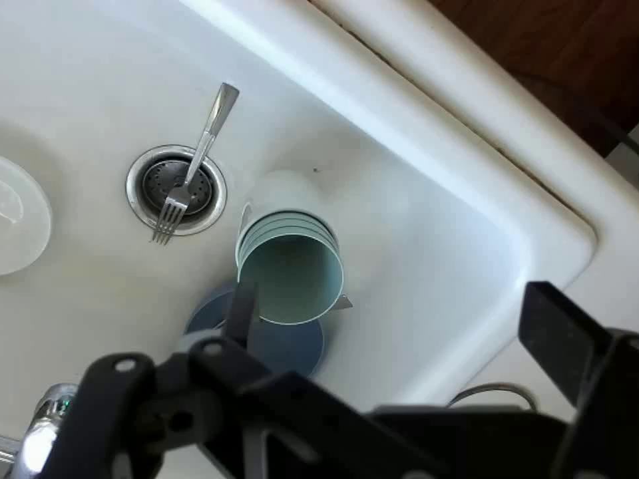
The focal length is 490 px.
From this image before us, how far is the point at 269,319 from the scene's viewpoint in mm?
415

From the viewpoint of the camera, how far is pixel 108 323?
0.63m

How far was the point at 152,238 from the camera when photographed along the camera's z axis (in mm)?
596

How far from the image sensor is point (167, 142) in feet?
1.77

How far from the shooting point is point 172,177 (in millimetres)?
564

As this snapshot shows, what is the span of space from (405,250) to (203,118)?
0.27 m

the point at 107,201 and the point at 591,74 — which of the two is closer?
the point at 107,201

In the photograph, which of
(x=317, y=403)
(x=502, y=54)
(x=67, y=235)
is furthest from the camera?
(x=502, y=54)

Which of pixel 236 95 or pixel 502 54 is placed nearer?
pixel 236 95

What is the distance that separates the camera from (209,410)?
0.11 meters

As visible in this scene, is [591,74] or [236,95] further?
[591,74]

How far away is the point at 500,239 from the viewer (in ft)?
1.42

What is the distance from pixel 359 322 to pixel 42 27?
1.488 ft

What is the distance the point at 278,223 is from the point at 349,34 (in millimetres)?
160

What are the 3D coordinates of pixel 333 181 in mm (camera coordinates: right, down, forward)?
(16, -68, 577)

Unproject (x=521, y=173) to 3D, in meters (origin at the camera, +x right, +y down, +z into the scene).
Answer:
(0.154, -0.051, 0.381)

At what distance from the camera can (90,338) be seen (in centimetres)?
62.9

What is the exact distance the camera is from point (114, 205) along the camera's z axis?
56.5 cm

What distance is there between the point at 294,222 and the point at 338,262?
5.2 centimetres

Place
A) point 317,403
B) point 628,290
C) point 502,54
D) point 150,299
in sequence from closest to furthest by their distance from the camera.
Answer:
point 317,403, point 628,290, point 150,299, point 502,54

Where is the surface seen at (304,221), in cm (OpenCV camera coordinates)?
(-1.3, -1.5, 41.7)

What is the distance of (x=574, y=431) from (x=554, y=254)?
37.3 cm

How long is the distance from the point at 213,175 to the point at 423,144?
29.8 centimetres
